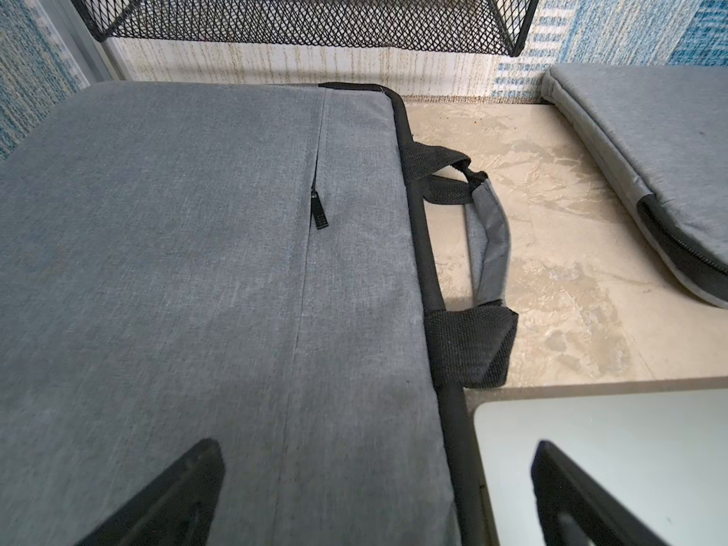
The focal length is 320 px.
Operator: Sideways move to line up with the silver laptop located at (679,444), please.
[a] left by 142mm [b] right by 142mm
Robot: [b] right by 142mm
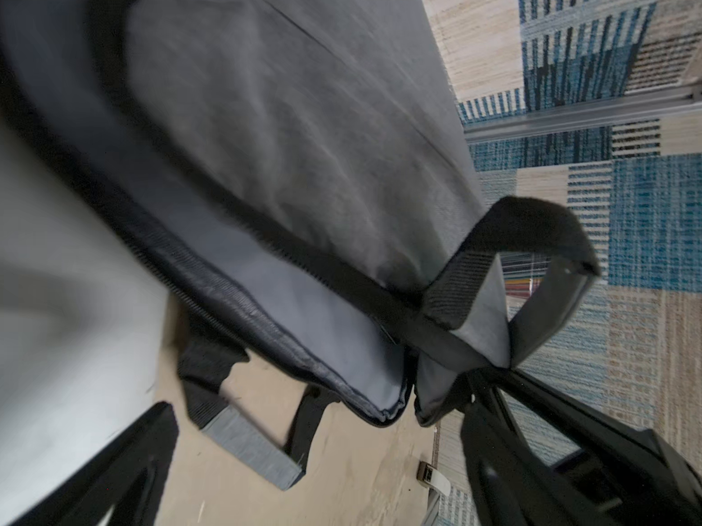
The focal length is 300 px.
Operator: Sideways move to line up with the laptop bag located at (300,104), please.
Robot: left by 8mm
